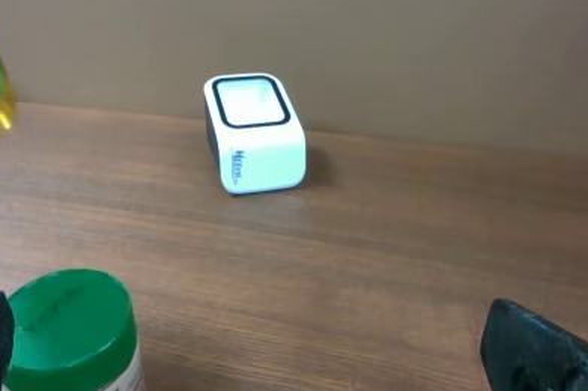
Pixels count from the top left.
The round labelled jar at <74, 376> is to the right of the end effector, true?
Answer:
No.
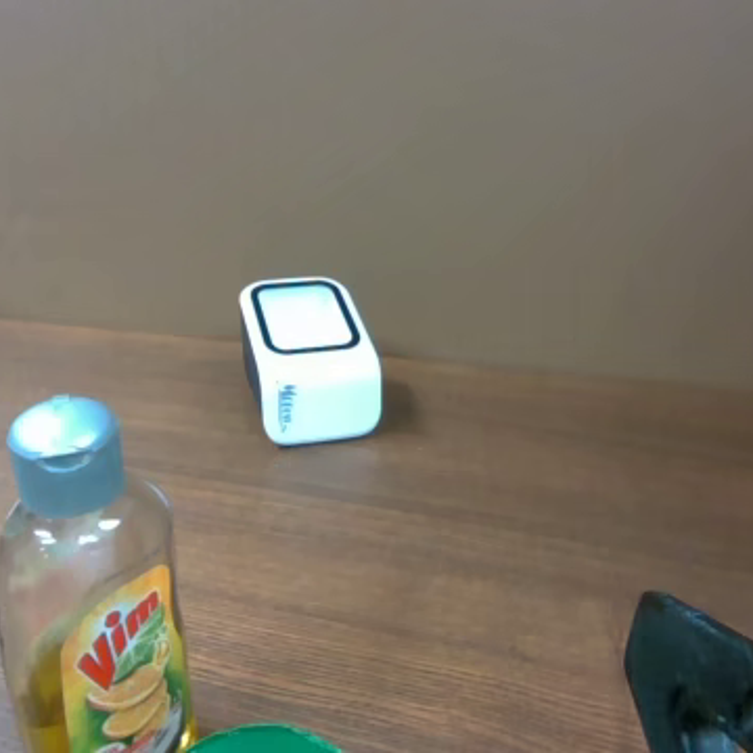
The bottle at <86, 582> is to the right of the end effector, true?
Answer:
No.
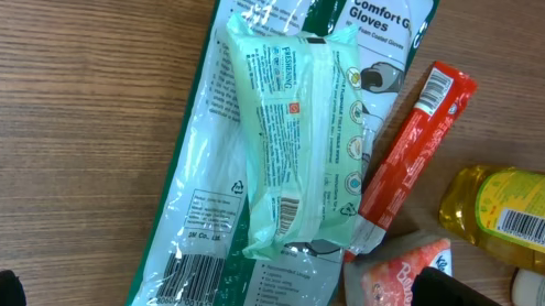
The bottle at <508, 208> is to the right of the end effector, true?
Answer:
Yes.
